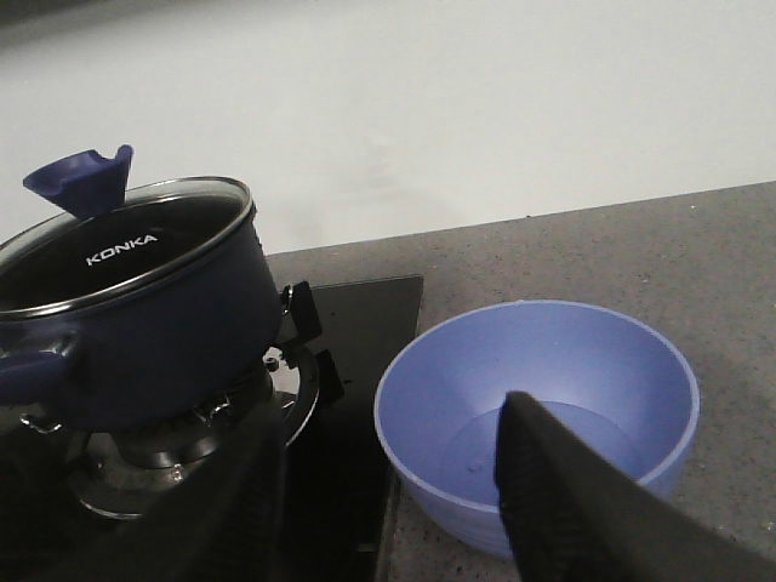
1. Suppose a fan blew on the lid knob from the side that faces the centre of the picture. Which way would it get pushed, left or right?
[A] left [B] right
A
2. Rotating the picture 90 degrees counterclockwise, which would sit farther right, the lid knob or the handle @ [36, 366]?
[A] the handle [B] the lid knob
A
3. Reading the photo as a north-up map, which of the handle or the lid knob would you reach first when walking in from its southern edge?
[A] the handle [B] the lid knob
A
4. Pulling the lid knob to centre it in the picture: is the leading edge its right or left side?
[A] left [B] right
B
